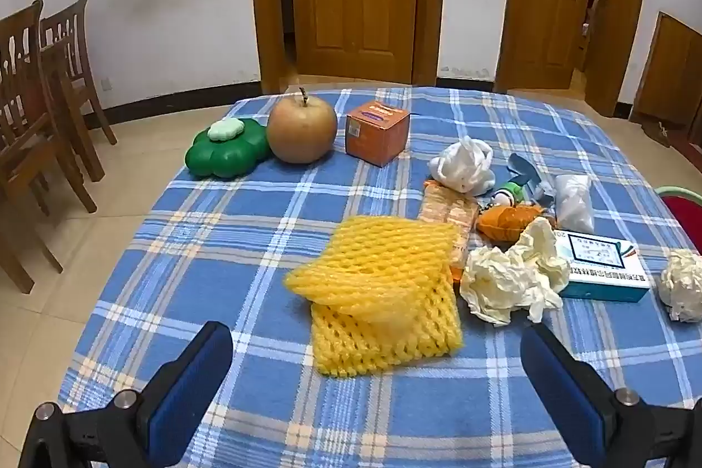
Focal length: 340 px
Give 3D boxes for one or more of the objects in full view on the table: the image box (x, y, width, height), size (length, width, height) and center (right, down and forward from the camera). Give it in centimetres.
- yellow foam net: [284, 216, 178, 161]; [9.2, 9.1, 4.1]; [1.3, 3.0, 19.3] cm

